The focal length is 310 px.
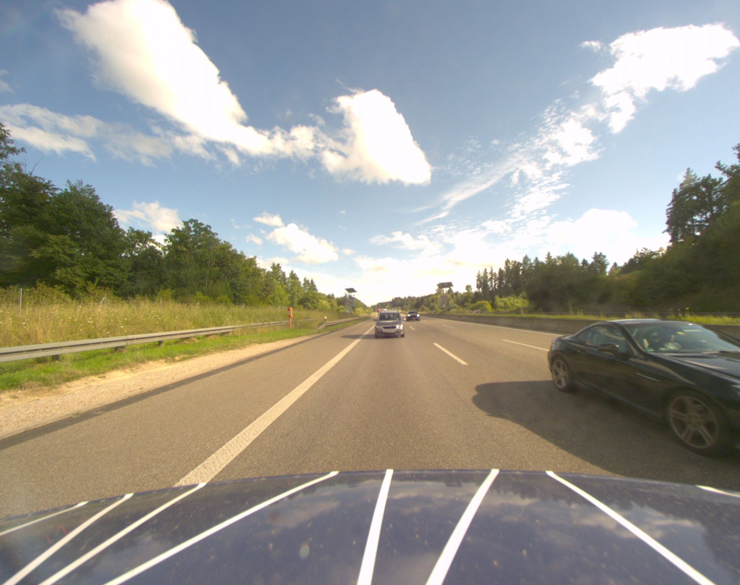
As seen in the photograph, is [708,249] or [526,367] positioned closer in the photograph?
[526,367]

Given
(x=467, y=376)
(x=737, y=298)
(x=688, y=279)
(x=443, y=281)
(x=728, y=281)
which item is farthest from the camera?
(x=443, y=281)

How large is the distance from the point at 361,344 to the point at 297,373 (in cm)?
751

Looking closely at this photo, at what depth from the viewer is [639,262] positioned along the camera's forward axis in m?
68.3

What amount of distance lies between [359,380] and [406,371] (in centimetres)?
150

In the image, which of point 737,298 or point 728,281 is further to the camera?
point 728,281

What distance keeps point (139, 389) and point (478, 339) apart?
14.3m

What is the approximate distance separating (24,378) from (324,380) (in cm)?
689

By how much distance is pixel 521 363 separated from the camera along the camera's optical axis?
693 centimetres

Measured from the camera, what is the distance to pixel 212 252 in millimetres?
75917

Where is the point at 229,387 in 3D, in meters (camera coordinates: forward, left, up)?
(7.56, 3.34, -2.28)

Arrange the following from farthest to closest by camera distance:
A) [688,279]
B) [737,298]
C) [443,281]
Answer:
1. [443,281]
2. [688,279]
3. [737,298]

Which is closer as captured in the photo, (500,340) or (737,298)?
(500,340)

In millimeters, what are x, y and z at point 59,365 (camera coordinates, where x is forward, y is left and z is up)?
(8795, 8249, -2000)

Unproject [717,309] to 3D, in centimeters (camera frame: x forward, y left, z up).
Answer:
(2833, -3417, -169)

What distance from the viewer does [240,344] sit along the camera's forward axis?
15459 millimetres

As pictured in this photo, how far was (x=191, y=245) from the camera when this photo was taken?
7105 cm

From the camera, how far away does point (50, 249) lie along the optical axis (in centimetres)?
3278

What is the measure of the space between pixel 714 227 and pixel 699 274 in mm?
5387

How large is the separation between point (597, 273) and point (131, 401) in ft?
217

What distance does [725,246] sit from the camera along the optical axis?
27.1 metres

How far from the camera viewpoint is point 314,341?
18.9 m

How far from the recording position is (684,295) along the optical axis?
114ft
